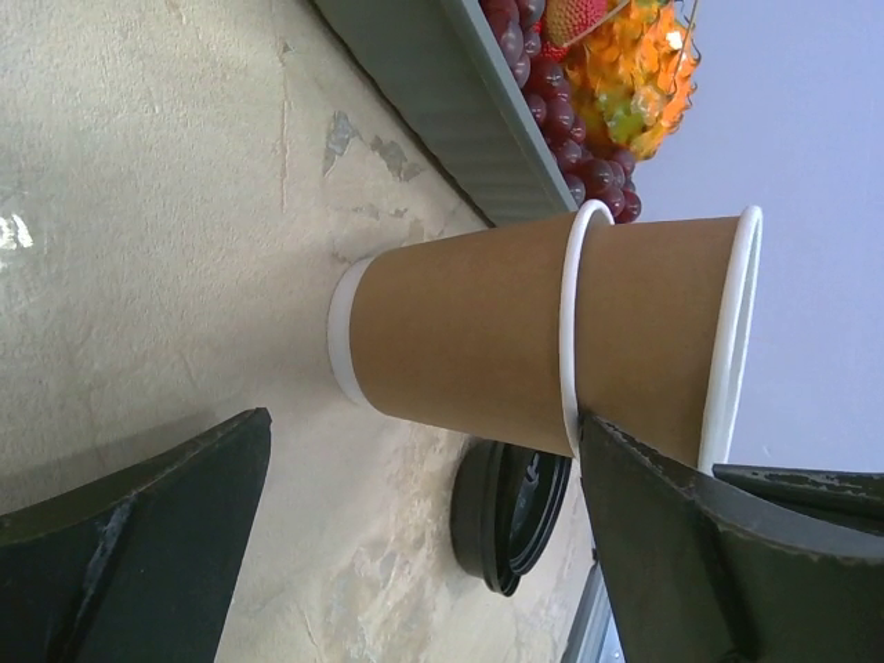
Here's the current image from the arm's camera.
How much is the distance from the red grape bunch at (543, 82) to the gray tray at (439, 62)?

Approximately 12.0 cm.

